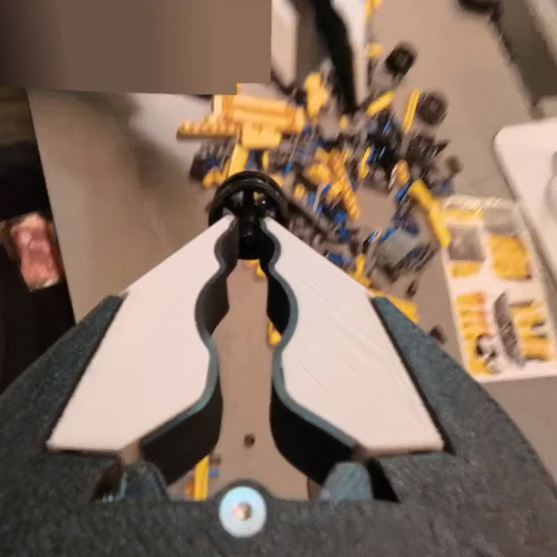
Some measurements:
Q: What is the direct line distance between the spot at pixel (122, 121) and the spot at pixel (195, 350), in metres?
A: 0.307 m.
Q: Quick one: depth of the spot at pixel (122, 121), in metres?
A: 0.323 m.
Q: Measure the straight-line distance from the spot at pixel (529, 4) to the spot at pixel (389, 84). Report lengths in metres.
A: 0.352 m.
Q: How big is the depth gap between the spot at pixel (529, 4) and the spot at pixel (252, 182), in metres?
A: 0.458 m.
